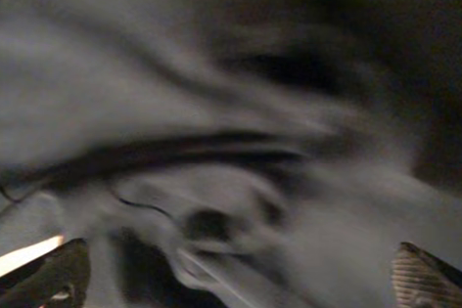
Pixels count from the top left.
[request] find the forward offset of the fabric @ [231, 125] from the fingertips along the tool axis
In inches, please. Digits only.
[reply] 2.4
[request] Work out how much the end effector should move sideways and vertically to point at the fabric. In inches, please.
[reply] 0.2 left; 0.9 up
